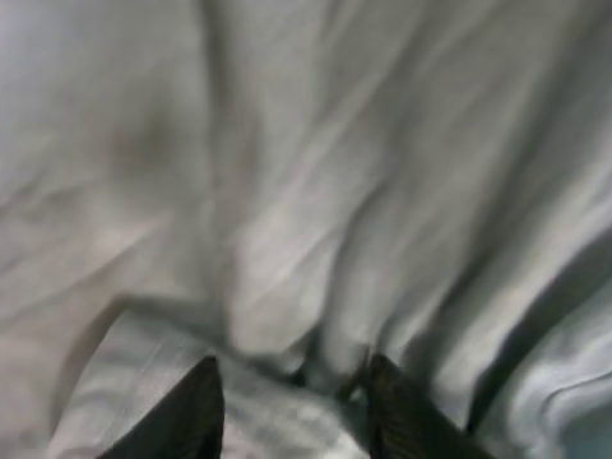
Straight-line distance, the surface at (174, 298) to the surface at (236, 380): 1.1 inches.
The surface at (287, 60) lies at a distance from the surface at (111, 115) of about 1.6 inches.
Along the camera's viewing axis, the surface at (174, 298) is 4.1 inches out.
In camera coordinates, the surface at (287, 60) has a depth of 3.0 inches.
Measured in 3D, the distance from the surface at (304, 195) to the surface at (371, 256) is 0.8 inches.
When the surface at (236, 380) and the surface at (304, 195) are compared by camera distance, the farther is the surface at (236, 380).
